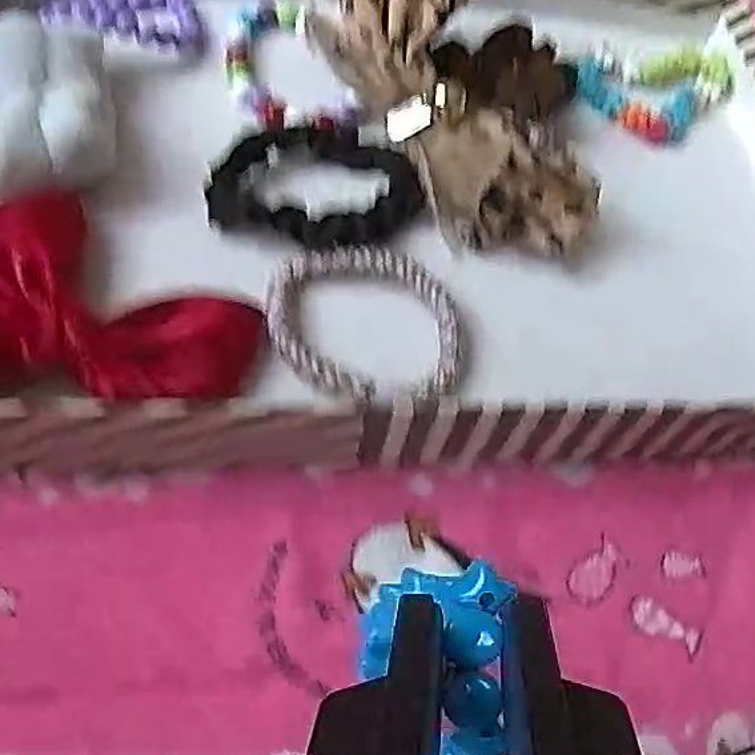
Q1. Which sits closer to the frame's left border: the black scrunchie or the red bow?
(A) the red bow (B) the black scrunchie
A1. A

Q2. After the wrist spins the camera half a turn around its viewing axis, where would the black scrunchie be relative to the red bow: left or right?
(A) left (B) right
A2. A

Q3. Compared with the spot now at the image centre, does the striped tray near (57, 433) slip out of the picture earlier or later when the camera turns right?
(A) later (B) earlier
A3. B

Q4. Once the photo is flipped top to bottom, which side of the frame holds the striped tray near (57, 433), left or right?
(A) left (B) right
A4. A

